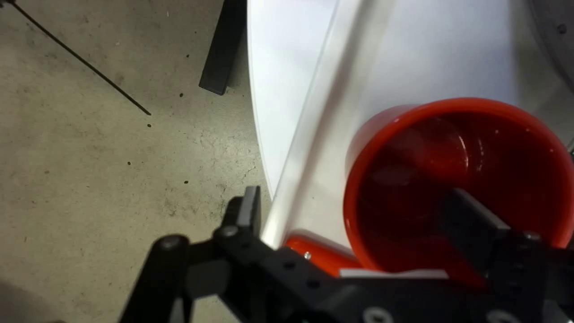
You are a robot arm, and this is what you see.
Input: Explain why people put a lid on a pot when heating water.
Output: A lid traps heat and steam, so the water heats up faster.
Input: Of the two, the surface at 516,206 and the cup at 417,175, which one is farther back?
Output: the cup at 417,175
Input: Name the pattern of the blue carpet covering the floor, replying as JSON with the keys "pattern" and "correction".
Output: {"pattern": null, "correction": "The floor isn't blue carpet; it is a hard, greyish-beige surface with dark specks."}
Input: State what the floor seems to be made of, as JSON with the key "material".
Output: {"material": "concrete"}
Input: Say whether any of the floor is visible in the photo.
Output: Yes, it is.
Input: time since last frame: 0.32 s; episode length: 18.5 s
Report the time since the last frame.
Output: 0.32 s
